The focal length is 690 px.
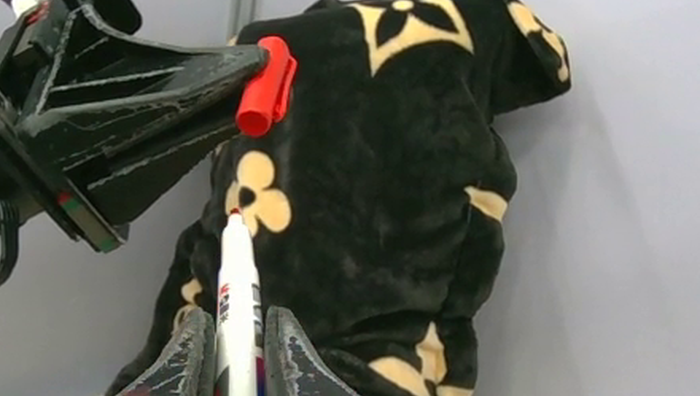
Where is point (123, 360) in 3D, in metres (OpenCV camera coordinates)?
(-0.313, 0.224, 0.910)

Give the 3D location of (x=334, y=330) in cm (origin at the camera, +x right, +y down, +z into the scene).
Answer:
(-1.5, 11.7, 61.0)

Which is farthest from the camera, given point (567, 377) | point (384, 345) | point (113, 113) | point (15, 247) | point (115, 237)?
point (567, 377)

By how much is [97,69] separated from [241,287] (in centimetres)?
16.8

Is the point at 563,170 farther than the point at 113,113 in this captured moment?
Yes

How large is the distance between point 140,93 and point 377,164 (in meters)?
0.436

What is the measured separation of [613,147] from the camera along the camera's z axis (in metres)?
0.740

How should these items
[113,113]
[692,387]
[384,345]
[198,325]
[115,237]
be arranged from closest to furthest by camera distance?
[198,325] → [113,113] → [115,237] → [384,345] → [692,387]

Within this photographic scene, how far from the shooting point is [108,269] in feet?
2.793

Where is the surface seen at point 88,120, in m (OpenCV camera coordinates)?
(-0.088, -0.026, 0.224)

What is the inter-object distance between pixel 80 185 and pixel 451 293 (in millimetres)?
493

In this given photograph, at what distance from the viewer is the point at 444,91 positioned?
0.686m

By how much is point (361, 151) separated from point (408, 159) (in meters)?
0.045

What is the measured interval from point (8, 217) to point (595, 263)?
632 mm

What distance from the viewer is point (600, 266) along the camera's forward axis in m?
0.752

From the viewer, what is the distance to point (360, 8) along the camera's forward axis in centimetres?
70.9

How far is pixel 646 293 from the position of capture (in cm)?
72.9

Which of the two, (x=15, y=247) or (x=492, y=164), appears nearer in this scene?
(x=15, y=247)

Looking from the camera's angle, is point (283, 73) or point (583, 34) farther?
point (583, 34)

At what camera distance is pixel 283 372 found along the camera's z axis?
0.107 m

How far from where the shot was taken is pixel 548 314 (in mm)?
785

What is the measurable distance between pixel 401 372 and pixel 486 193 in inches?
7.96

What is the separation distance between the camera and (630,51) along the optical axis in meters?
0.725
